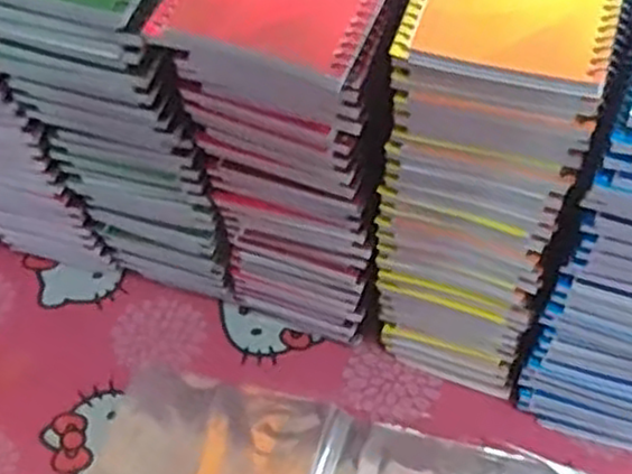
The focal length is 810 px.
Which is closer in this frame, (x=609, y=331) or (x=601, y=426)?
(x=609, y=331)

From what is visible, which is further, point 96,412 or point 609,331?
point 96,412

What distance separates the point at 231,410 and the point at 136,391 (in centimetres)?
7.2

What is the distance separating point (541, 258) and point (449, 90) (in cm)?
11.4

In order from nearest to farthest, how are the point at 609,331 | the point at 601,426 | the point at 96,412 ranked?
the point at 609,331
the point at 601,426
the point at 96,412

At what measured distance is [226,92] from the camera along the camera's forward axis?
410mm

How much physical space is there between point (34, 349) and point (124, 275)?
0.083 meters

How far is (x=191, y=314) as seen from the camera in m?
0.594

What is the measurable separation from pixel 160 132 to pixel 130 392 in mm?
205

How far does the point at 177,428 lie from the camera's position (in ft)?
1.770

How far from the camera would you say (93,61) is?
408mm

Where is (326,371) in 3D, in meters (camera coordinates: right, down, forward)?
(0.008, 0.095, 0.556)

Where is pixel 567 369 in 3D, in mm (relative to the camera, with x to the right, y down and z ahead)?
(154, 81, 476)

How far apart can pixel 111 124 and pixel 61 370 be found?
207 millimetres

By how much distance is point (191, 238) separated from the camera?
1.729ft

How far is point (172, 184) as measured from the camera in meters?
0.486

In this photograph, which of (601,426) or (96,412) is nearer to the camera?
(601,426)

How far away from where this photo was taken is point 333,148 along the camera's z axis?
404 millimetres

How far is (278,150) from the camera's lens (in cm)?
43.5

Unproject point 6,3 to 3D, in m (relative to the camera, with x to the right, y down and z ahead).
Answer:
(-0.139, -0.102, 0.397)

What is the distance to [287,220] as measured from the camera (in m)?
0.481

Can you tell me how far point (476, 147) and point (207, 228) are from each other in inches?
7.66

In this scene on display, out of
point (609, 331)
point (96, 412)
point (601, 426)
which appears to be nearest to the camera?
point (609, 331)
